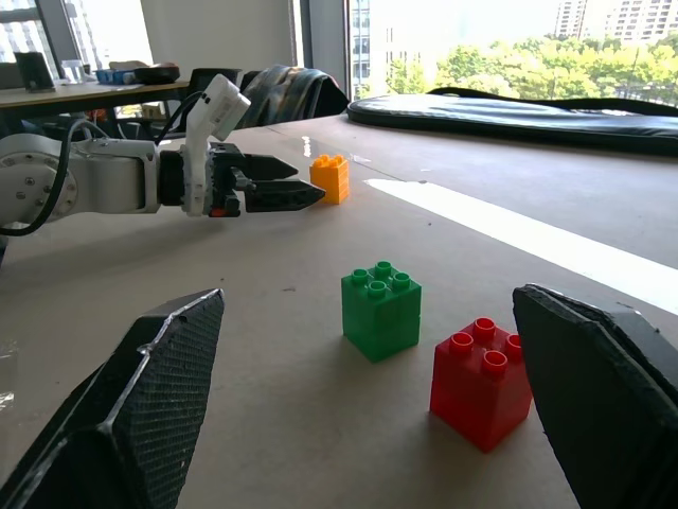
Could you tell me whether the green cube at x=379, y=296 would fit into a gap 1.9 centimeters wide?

no

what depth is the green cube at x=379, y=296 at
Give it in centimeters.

approx. 20.9 centimeters

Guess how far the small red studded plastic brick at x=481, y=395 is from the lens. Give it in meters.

approx. 0.162 meters

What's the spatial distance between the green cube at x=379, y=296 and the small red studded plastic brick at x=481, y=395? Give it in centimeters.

approx. 6.7 centimeters

